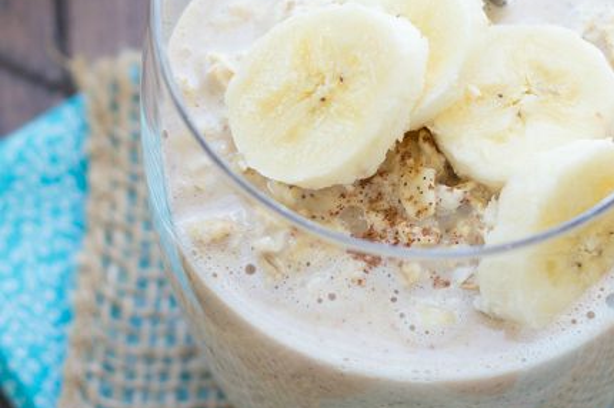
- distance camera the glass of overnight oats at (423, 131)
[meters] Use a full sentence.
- The camera sees the glass of overnight oats at (423, 131) at a depth of 0.42m.
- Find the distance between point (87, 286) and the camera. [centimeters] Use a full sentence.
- From the lens, point (87, 286) is about 48cm away.
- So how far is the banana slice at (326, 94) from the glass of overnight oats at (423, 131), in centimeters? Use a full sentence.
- The vector from the banana slice at (326, 94) to the glass of overnight oats at (423, 131) has a length of 2cm.
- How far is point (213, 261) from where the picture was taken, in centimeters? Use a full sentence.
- The distance between the lens and point (213, 261) is 41cm.
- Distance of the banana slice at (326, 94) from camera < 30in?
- Yes.
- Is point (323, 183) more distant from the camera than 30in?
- No.
